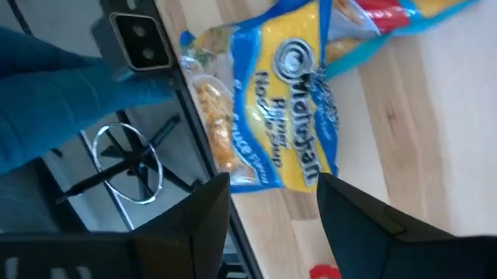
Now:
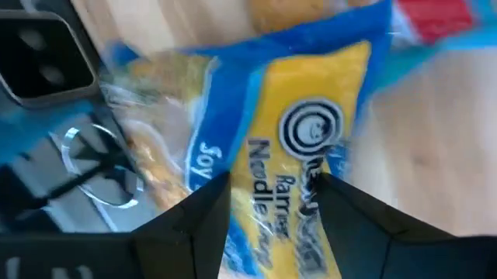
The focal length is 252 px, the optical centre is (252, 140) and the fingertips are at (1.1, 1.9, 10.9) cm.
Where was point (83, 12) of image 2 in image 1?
[164, 15]
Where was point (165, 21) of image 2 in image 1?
[219, 12]
